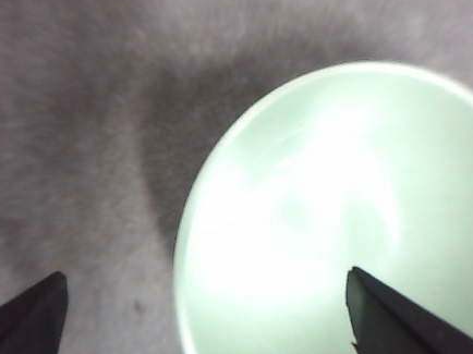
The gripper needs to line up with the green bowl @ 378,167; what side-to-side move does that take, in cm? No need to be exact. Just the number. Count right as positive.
7
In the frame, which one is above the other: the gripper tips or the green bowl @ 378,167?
the green bowl @ 378,167
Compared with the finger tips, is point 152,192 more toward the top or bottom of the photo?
top
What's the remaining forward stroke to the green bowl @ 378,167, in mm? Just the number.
83
